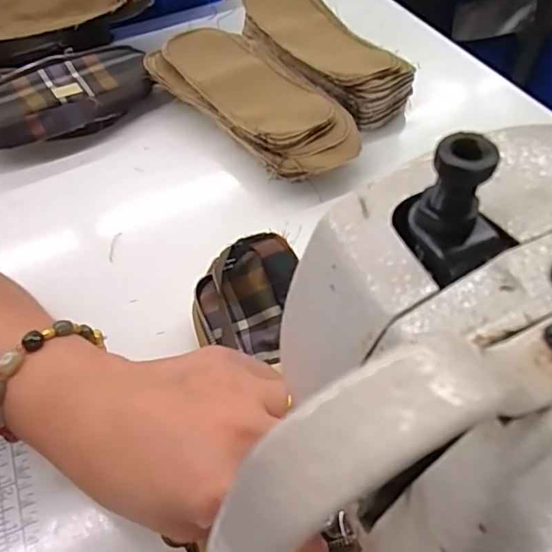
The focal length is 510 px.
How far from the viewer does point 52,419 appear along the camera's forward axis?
228mm

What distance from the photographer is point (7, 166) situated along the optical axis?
0.44m

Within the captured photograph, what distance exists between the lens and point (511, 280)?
8.9 centimetres

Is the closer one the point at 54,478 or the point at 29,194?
the point at 54,478

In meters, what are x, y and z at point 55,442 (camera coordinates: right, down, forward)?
(-0.100, 0.075, 0.227)

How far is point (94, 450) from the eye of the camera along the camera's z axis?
22.1cm

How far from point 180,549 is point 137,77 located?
0.40 m

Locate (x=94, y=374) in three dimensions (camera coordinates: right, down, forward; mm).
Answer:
(-86, 47, 238)

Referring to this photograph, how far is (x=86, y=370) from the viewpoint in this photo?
0.24 m

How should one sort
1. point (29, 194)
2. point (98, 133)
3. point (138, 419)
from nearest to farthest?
1. point (138, 419)
2. point (29, 194)
3. point (98, 133)

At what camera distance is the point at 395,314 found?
92mm

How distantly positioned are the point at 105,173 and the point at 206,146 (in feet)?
0.30

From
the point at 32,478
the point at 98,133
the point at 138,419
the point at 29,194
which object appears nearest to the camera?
the point at 138,419

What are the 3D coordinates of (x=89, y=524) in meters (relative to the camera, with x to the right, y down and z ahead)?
(-0.100, 0.133, 0.270)

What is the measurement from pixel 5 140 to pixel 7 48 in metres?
0.10

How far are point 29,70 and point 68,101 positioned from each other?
0.05 meters

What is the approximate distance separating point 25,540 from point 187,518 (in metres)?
0.12

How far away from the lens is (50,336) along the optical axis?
0.831 feet

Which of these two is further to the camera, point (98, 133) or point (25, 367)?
point (98, 133)

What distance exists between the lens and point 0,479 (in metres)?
0.28

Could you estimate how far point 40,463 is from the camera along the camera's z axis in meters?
0.29

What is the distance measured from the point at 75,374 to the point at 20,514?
0.10m

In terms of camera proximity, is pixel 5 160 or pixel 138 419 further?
pixel 5 160
